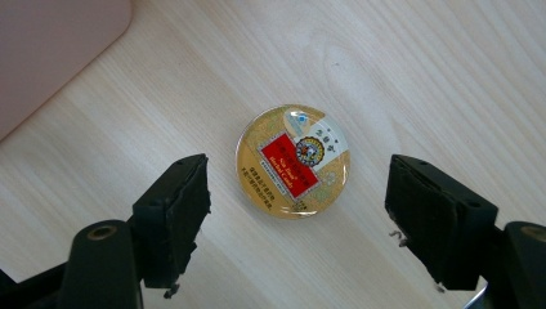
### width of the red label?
1.6 centimetres.

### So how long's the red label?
3.6 centimetres.

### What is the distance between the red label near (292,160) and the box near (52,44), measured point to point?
14.6 centimetres.

